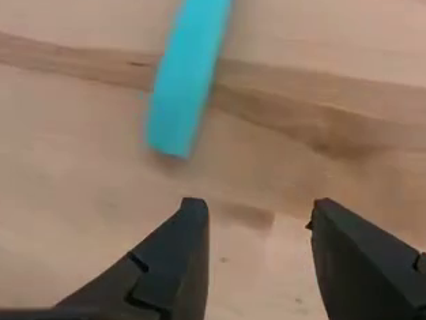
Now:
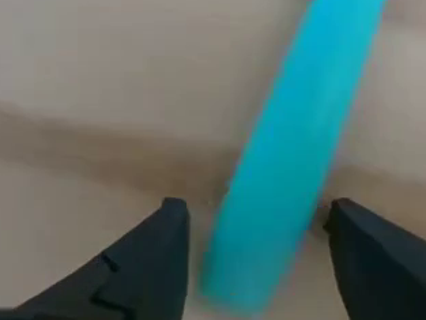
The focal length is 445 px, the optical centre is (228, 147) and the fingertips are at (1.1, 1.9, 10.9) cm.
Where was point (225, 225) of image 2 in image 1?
[158, 99]
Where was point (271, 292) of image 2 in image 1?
[189, 139]
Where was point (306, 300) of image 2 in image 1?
[221, 155]
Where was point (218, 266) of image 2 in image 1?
[155, 119]
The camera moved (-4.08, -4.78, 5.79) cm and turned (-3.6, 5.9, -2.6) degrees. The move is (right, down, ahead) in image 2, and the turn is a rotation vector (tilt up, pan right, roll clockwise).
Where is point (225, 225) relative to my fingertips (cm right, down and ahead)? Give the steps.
Match in image 1: (158, 99)
Lens distortion: small
Without the rotation = (158, 99) rotated by (3.6, -5.9, 2.6) degrees = (112, 65)
Parallax in y = 65 − 225 = -160 px
Pixels from centre = 65 − 147 = -82 px
Depth = (focal length × move down − pixels from centre × move ahead) / parallax = (445 × (-4.78) − (-82) × 5.79) / (-160) = (-2127.1 − (-474.78)) / (-160) = -1652.32 / (-160) = 10.3 cm
Right of the camera = (x − centre x) × depth / focal length = (225 − 228) × 10.3 / 445 = -0.1 cm
Down from the camera = (y − centre y) × depth / focal length = (225 − 147) × 10.3 / 445 = 1.8 cm
From the fingertips = (right, down, depth) − fingertips = (-0.1, 1.8, 10.3) − (1.1, 1.9, 10.9) = (-1.2, -0.1, -0.6) cm
Would the fingertips close on that exact spot? yes
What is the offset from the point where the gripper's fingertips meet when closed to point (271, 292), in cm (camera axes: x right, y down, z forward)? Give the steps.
Match in image 1: (189, 139)
Lens distortion: small
Without the rotation = (189, 139) rotated by (3.6, -5.9, 2.6) degrees = (143, 108)
Parallax in y = 108 − 292 = -184 px
Pixels from centre = 108 − 147 = -39 px
Depth = (focal length × move down − pixels from centre × move ahead) / parallax = (445 × (-4.78) − (-39) × 5.79) / (-184) = (-2127.1 − (-225.81)) / (-184) = -1901.29 / (-184) = 10.3 cm
Right of the camera = (x − centre x) × depth / focal length = (271 − 228) × 10.3 / 445 = 1.0 cm
Down from the camera = (y − centre y) × depth / focal length = (292 − 147) × 10.3 / 445 = 3.4 cm
From the fingertips = (right, down, depth) − fingertips = (1.0, 3.4, 10.3) − (1.1, 1.9, 10.9) = (-0.1, 1.5, -0.6) cm
Would the fingertips close on that exact spot? maybe
